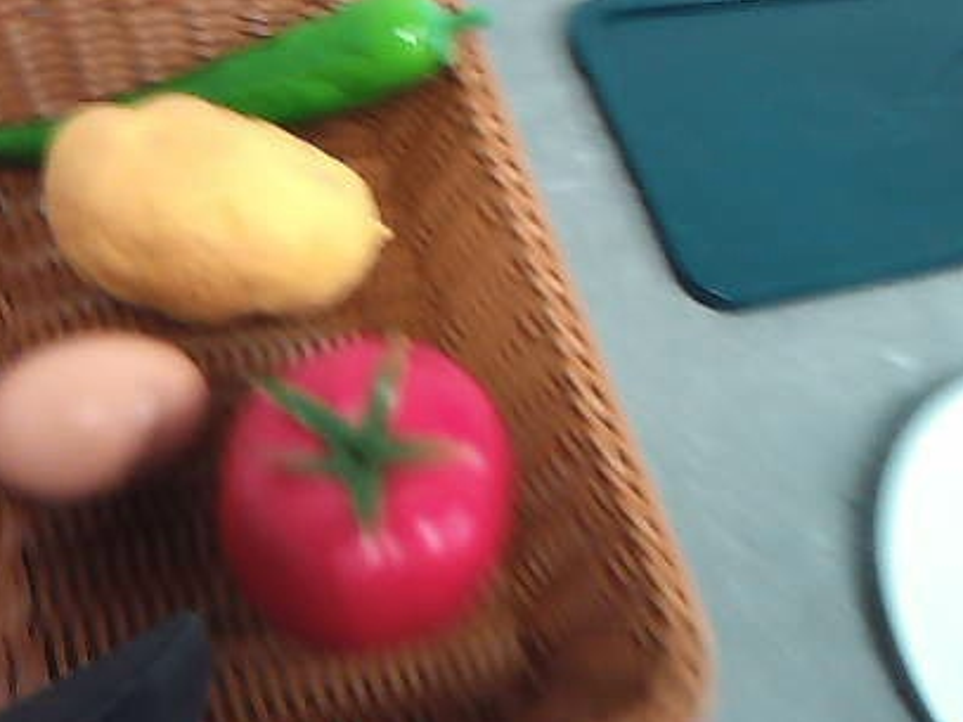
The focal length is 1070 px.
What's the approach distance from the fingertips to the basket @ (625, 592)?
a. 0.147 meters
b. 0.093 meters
a
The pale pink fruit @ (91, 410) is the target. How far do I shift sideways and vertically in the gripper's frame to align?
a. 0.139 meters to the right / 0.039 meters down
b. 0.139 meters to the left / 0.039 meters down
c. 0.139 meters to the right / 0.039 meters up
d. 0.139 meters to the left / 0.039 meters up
b
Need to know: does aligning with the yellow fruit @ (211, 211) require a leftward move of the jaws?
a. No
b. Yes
b
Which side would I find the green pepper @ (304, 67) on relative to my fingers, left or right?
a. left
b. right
a
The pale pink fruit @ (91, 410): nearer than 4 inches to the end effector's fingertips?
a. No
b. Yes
a
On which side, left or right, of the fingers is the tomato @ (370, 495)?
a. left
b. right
a
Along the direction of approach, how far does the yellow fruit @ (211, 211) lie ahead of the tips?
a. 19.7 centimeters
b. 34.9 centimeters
a
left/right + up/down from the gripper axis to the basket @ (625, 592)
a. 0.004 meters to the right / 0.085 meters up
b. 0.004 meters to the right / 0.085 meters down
b
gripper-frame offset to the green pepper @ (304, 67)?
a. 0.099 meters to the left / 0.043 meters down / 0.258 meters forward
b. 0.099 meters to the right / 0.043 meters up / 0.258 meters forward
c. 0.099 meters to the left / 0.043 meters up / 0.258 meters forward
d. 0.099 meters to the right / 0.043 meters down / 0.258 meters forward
c
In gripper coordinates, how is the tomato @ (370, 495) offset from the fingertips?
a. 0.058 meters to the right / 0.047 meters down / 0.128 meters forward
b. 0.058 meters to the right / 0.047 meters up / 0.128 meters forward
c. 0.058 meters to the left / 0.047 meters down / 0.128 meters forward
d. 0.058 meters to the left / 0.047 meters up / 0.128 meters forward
c
